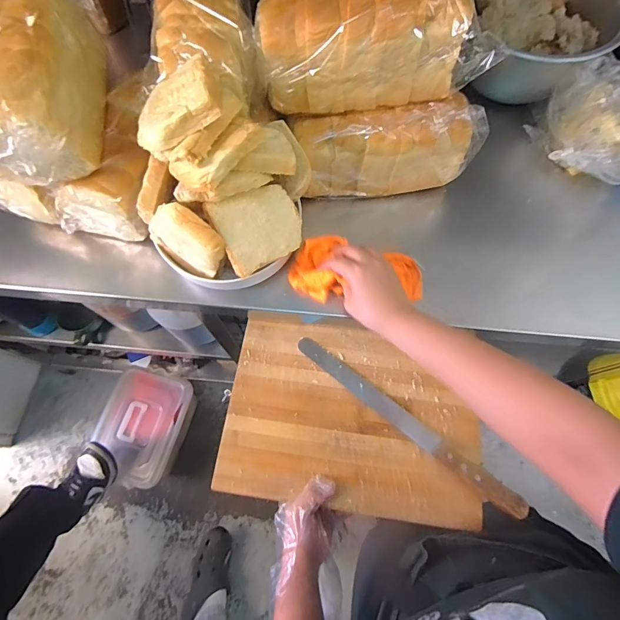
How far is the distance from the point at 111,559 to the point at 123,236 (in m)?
1.120

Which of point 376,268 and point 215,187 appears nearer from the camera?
point 215,187

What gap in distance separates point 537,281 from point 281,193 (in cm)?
59.7

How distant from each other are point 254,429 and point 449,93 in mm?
511

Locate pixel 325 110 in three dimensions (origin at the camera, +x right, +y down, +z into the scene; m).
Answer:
(0.019, -0.248, 0.472)

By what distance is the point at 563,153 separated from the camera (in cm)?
56.1

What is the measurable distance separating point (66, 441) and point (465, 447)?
132.6 cm

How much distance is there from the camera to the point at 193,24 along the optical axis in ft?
1.346

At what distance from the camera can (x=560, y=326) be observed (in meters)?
0.789

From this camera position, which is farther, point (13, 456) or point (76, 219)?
point (13, 456)

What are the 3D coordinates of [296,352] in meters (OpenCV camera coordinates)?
(-0.021, 0.064, 0.579)

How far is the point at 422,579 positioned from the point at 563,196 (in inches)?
24.89

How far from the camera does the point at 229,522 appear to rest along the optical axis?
1.202 meters

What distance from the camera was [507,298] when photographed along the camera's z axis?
0.837 m

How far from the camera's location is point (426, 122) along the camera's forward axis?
477 mm

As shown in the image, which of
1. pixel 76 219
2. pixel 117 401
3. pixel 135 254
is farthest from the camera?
pixel 117 401

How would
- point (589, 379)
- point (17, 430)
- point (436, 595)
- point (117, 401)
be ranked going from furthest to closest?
point (17, 430), point (117, 401), point (589, 379), point (436, 595)

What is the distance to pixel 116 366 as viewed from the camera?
49.85 inches

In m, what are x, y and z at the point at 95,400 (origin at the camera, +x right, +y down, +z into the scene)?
(-0.758, 0.318, 1.339)

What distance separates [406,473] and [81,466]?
2.974 ft

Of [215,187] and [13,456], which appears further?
[13,456]

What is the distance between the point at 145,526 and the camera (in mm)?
1196

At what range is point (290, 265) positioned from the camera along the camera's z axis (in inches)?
20.74
